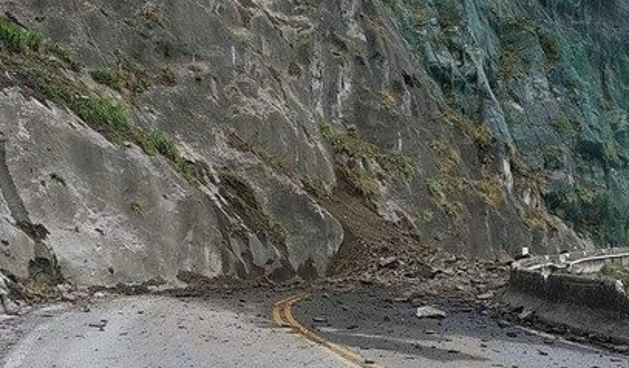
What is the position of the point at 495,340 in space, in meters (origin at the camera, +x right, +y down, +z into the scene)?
(2.62, 2.27, 10.01)

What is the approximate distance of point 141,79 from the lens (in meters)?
24.4

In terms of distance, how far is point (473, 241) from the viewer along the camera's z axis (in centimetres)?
3260

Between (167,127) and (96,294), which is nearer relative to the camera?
(96,294)

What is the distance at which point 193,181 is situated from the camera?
2152 centimetres

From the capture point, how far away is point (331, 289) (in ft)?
61.5

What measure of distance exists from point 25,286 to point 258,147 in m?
12.6

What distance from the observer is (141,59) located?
82.6ft

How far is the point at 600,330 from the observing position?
32.9 feet

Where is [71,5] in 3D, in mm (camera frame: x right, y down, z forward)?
(-7976, -5881, 24297)

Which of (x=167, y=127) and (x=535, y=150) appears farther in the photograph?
(x=535, y=150)

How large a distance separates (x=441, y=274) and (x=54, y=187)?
10943 mm

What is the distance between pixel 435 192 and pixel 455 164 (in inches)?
160

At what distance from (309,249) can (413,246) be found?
16.1 ft

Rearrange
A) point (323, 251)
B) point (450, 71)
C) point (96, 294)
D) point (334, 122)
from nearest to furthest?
point (96, 294) → point (323, 251) → point (334, 122) → point (450, 71)

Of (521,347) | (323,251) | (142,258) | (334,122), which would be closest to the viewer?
(521,347)

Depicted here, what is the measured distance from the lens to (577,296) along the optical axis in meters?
11.0

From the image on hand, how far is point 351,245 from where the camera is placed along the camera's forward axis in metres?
24.6

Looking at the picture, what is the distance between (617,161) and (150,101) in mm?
37862

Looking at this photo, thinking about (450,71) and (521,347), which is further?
(450,71)

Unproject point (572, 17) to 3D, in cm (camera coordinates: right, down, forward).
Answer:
(2035, -1312, 5491)

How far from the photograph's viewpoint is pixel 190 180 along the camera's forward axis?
70.4 ft

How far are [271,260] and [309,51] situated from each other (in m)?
13.8
